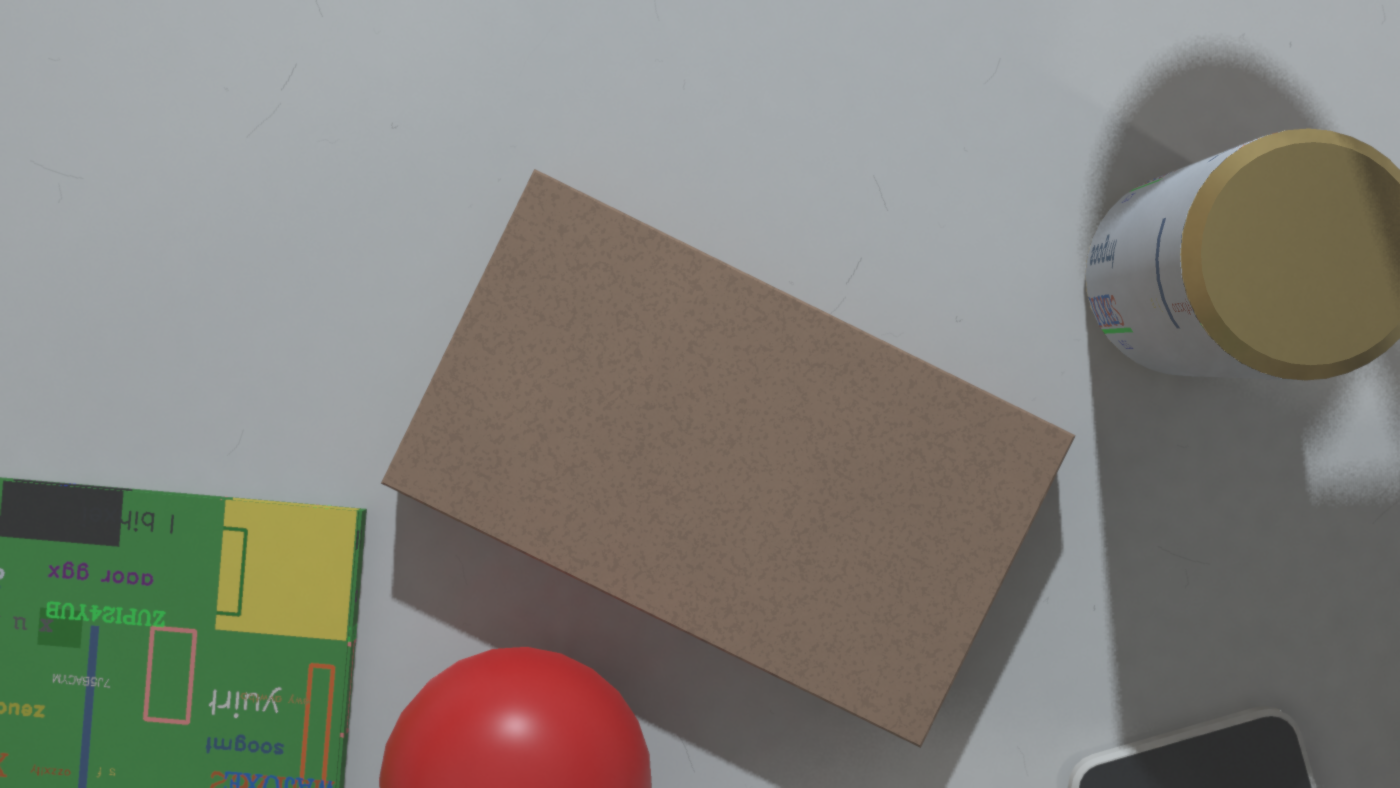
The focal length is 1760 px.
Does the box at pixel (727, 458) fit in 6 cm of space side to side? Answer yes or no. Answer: no
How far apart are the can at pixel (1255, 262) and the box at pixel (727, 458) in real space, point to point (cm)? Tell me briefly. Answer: 17.2 cm
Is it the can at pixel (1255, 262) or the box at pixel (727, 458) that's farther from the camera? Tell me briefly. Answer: The box, by depth.
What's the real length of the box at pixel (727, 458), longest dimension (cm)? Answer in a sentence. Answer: I'd guess 18.7 cm.
